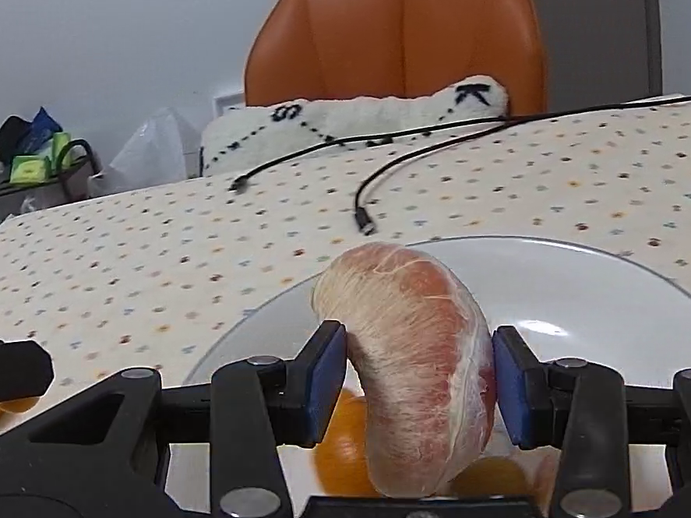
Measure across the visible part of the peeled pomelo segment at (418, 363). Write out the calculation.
Actual size ≈ 3.1 cm
Endpoints: (360, 383), (491, 340)
Size in pixels = √((491 − 360)² + (383 − 340)²) = 138 px
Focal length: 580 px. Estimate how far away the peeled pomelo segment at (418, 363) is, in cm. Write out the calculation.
Depth = focal length × actual size ÷ size in pixels = 580 × 3.1 ÷ 138 = 13.0 cm
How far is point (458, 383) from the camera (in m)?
0.119
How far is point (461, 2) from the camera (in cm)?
79.2
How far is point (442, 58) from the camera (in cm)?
83.1
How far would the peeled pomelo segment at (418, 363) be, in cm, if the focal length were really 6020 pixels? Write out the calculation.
Depth = focal length × actual size ÷ size in pixels = 6020 × 3.1 ÷ 138 = 135.2 cm
